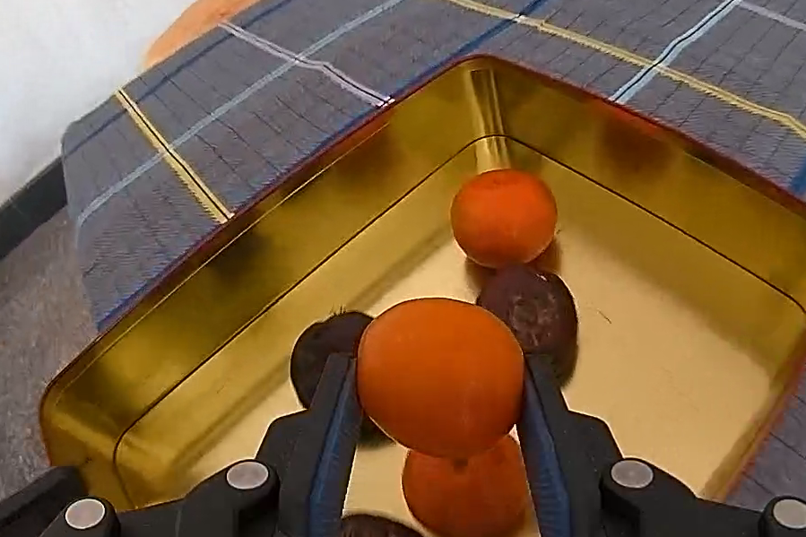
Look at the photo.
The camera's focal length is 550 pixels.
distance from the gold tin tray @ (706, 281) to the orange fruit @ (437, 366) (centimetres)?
Roughly 13.2 centimetres.
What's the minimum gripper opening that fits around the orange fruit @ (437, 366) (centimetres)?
About 3.4 centimetres.
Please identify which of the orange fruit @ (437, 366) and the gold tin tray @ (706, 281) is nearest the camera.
The orange fruit sits closer.
